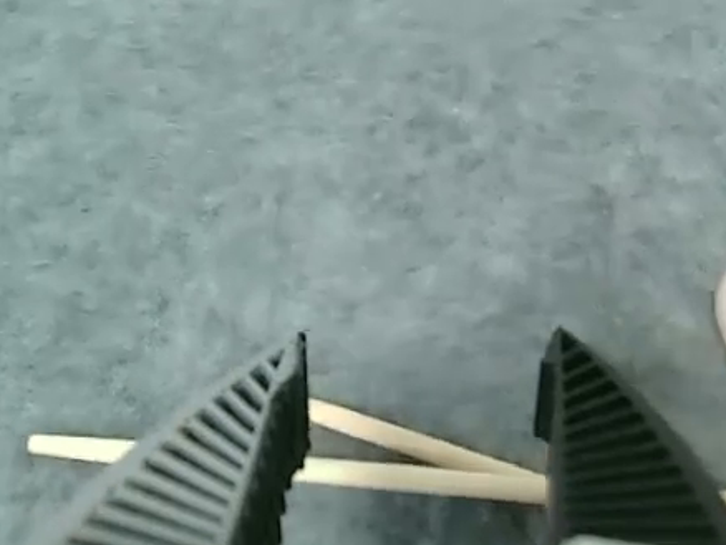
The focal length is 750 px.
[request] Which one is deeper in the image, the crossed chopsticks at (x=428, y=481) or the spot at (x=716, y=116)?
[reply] The spot at (x=716, y=116)
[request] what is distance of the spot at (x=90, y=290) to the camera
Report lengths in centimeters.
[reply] 19.2 cm
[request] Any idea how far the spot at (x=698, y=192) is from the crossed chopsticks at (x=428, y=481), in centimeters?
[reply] 11.2 cm
